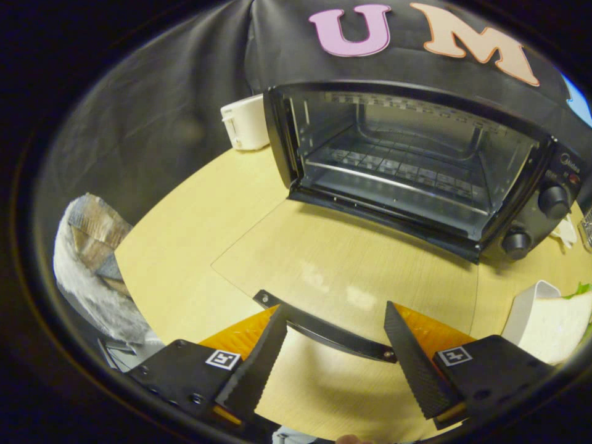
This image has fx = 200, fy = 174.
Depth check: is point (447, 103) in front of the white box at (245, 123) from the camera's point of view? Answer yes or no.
Yes

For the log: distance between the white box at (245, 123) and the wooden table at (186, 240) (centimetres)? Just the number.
32.0

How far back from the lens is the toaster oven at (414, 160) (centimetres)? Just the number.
29.0

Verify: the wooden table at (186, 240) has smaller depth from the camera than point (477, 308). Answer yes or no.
No

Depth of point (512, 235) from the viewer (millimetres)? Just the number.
111

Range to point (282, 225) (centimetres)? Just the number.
29.4

